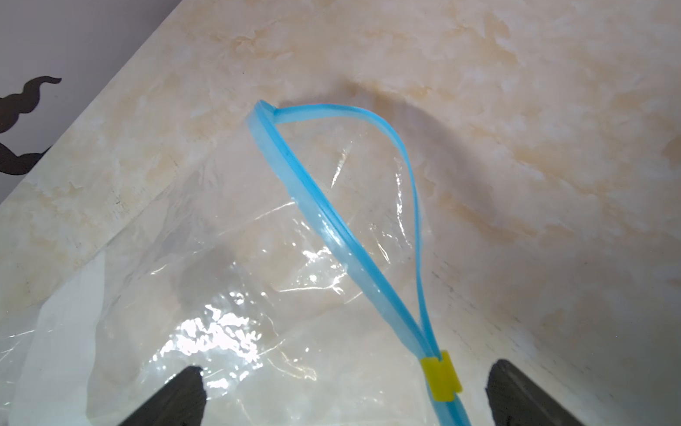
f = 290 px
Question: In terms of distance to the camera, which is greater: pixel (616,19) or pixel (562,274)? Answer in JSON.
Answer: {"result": "pixel (616,19)"}

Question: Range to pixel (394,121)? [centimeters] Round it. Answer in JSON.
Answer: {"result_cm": 22}

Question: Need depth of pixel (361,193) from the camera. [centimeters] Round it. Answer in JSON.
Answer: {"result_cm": 21}

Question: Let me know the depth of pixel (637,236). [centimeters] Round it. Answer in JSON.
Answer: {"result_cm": 15}

